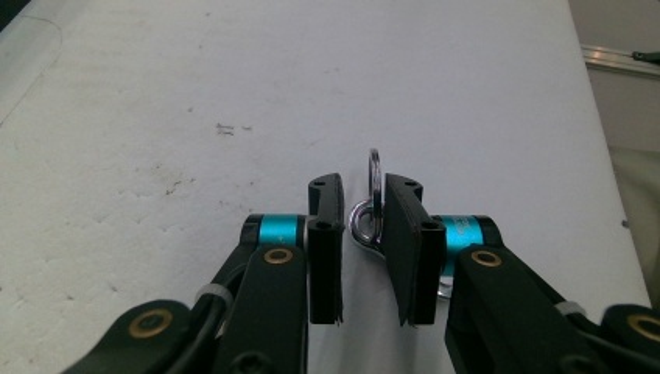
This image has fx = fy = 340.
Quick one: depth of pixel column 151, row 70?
16.5cm, roughly.
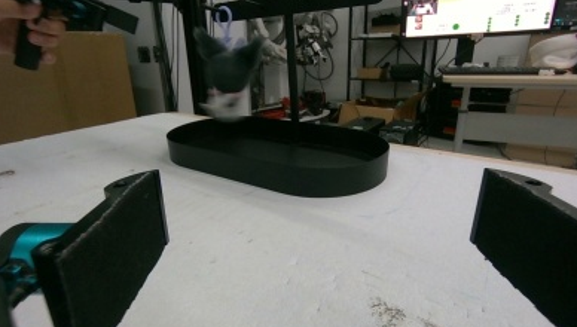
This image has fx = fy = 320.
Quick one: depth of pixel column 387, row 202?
29.2cm, roughly.
